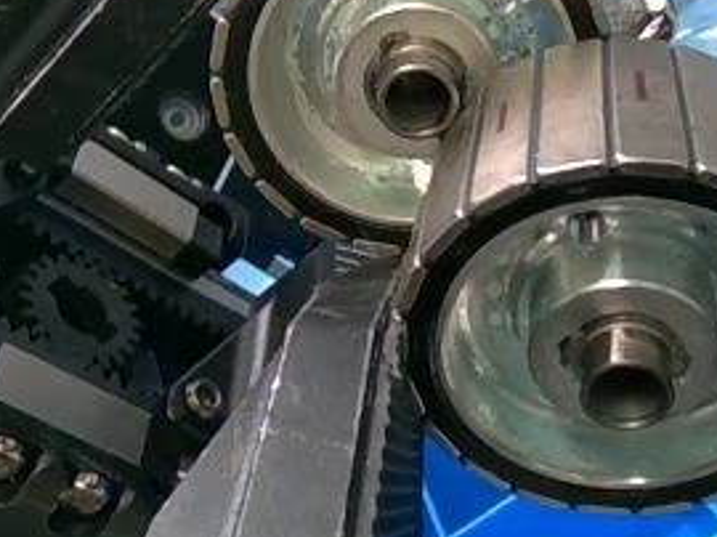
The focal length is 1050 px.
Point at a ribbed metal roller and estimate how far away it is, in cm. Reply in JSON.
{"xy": [622, 285], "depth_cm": 7.8}
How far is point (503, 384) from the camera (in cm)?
8.5
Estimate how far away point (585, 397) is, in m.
0.079
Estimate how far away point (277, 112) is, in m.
0.107
